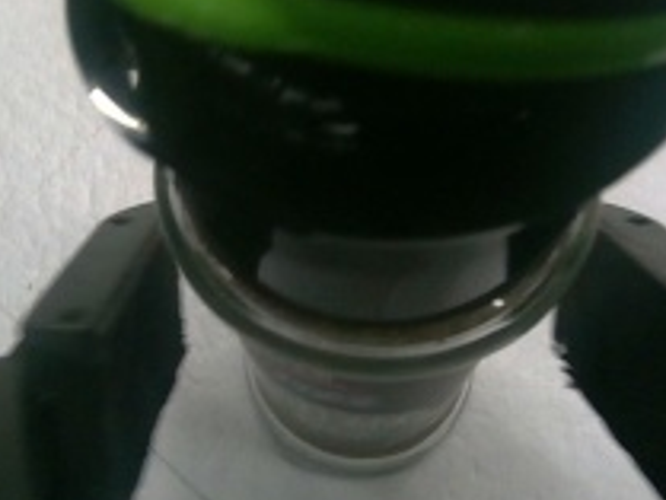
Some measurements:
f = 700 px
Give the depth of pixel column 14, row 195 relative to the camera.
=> That's 6.1 inches.
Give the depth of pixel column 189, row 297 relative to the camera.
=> That's 5.6 inches.
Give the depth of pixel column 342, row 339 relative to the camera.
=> That's 2.5 inches.
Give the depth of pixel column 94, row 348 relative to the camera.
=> That's 2.6 inches.
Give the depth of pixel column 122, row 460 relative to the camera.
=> That's 2.8 inches.
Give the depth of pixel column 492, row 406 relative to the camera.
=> That's 5.3 inches.
